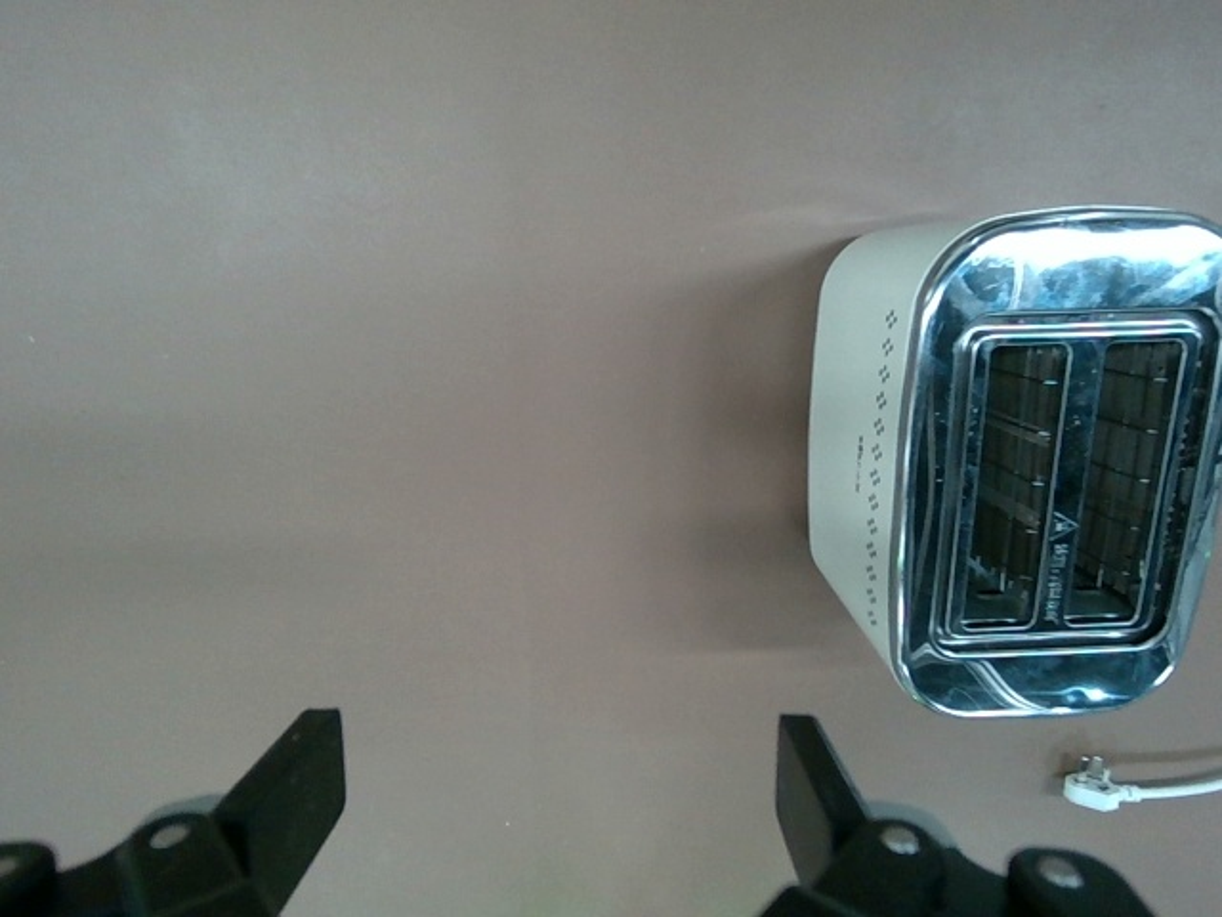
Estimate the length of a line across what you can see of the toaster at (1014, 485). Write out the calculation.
True size ≈ 24.1 cm
Endpoints: (1014, 214), (1014, 715)
Apparent size = 715 - 214 = 501 px
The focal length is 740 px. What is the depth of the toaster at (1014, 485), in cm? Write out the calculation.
Distance = focal length × true size / apparent size = 740 × 24.1 / 501 = 35.6 cm
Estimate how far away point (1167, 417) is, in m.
0.339
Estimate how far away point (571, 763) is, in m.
0.580
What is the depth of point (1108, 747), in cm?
58.7
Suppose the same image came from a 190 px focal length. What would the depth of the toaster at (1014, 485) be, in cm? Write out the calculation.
Distance = focal length × true size / apparent size = 190 × 24.1 / 501 = 9.1 cm
